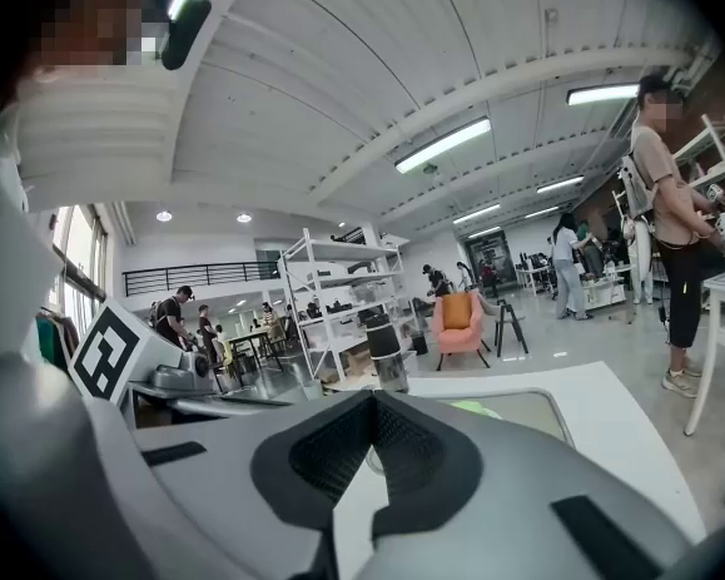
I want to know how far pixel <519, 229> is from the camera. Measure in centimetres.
411 centimeters
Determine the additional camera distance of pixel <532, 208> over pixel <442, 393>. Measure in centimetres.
331 centimeters
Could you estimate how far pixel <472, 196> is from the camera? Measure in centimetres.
391 centimeters
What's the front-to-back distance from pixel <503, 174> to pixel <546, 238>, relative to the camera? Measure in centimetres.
62 centimeters
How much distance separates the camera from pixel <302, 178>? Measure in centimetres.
243 centimeters
